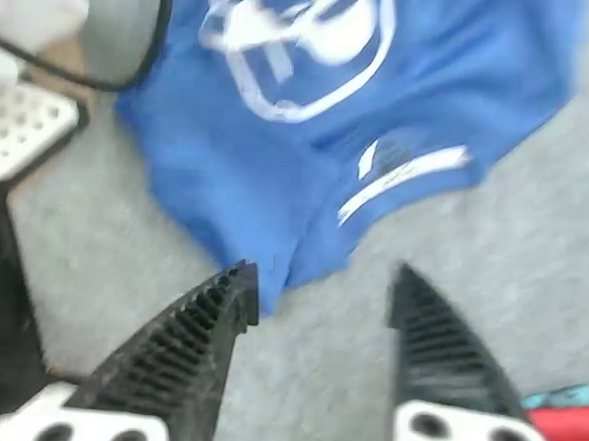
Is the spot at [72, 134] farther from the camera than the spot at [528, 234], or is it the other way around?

the spot at [528, 234]

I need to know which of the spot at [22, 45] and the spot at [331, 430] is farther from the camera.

the spot at [331, 430]

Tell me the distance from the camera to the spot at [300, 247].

~280 mm

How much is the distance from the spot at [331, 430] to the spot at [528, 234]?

~184 mm

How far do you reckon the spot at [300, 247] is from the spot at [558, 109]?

~190 mm

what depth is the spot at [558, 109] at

~301 mm

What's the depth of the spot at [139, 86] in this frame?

~249 mm

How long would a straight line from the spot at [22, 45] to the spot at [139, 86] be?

~58 mm

